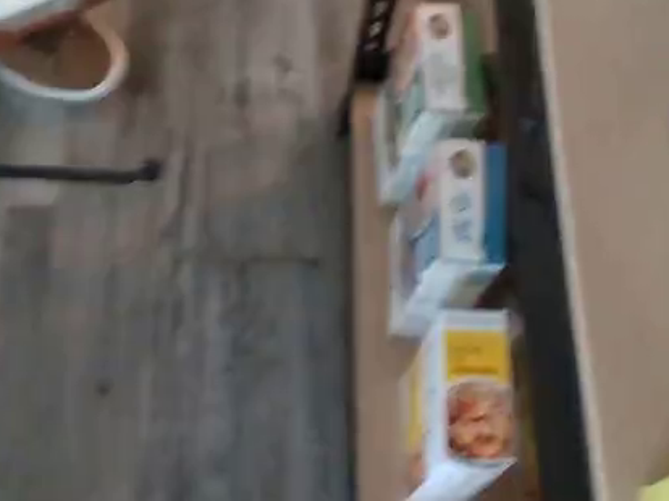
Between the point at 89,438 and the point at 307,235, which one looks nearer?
the point at 89,438

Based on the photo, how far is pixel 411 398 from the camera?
0.958 m

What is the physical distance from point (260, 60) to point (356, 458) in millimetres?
558

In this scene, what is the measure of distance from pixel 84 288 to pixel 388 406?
0.378 meters

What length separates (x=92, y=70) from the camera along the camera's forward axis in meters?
1.190

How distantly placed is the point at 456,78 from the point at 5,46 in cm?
54.3

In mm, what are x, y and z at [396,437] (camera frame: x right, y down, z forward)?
(64, 193, 1007)

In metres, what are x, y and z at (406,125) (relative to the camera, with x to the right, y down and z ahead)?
(0.074, -0.128, 0.995)

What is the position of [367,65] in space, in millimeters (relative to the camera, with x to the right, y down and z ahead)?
(39, -219, 1151)

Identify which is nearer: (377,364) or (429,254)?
(429,254)

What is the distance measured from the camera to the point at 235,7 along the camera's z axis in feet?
4.338

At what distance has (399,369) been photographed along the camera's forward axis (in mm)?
1039

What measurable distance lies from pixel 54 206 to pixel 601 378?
0.930 metres

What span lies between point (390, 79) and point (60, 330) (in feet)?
1.516

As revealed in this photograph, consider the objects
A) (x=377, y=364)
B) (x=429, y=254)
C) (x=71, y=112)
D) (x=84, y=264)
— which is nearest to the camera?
(x=429, y=254)

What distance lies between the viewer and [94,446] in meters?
1.044

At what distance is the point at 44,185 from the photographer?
46.35 inches

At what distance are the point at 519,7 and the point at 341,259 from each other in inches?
28.78

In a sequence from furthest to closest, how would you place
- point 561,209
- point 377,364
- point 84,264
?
point 84,264
point 377,364
point 561,209

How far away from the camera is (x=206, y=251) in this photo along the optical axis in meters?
1.157

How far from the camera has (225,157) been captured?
121.7 cm

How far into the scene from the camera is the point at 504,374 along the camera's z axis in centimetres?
82.5

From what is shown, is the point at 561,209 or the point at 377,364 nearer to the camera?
the point at 561,209
